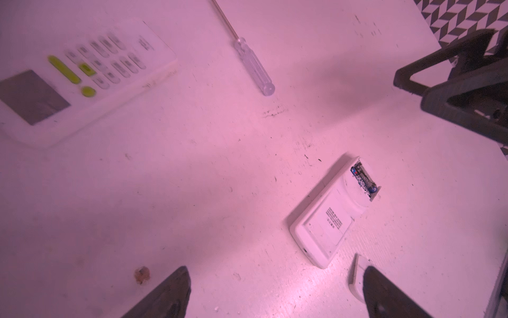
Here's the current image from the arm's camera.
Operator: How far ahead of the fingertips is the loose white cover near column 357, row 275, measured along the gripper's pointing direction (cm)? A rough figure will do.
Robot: 7 centimeters
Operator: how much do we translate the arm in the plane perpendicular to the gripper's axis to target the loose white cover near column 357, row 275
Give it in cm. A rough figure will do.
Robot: Right by 10 centimeters and down by 11 centimeters
